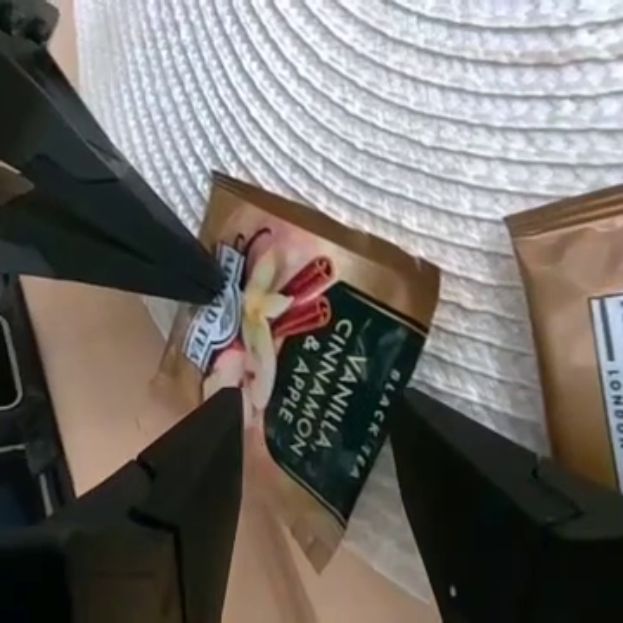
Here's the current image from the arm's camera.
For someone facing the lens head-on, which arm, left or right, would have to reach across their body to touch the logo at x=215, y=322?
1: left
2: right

1

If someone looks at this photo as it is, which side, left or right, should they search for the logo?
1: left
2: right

1

